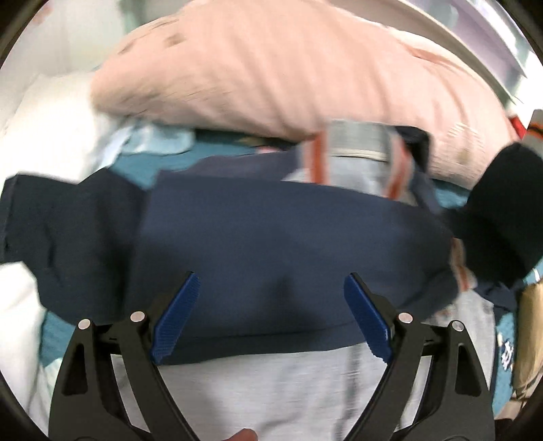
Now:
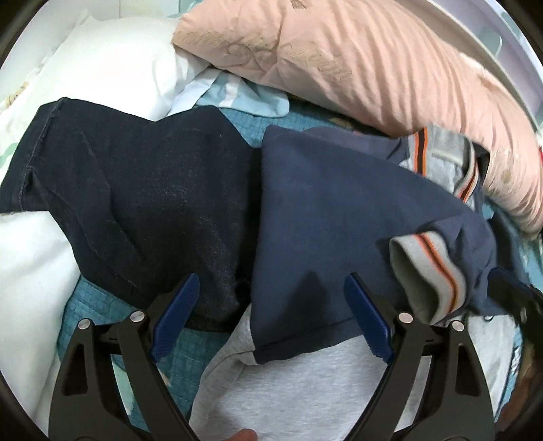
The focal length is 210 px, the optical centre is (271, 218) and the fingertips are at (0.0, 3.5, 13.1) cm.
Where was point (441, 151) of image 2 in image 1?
[345, 149]
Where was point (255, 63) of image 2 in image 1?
[152, 108]
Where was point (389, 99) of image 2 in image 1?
[279, 107]
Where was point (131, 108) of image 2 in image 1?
[65, 172]
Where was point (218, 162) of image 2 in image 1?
[112, 213]
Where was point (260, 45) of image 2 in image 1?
[150, 92]
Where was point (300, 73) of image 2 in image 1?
[187, 108]
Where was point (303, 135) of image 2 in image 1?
[181, 174]
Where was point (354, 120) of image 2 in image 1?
[257, 136]
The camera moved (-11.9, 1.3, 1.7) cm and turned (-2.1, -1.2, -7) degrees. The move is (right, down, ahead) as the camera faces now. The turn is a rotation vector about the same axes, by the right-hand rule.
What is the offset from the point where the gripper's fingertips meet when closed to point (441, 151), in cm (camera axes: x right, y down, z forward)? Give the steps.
In image 1: (345, 149)
Lens distortion: too large to triangulate
Estimated depth ≈ 18.8 cm
Right of the camera ≈ 21.4 cm
Down from the camera ≈ -8.4 cm
From the fingertips = (right, down, depth) − fingertips = (21.4, -8.4, 18.8) − (0.0, 3.5, 13.1) = (21.4, -11.9, 5.7) cm
Between the fingers? no
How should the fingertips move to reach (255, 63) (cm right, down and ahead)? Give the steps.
In image 1: (152, 108)
Lens distortion: too large to triangulate
Estimated depth ≈ 21.1 cm
Right of the camera ≈ -2.1 cm
Down from the camera ≈ -19.6 cm
From the fingertips = (right, down, depth) − fingertips = (-2.1, -19.6, 21.1) − (0.0, 3.5, 13.1) = (-2.1, -23.1, 8.0) cm
Between the fingers? no
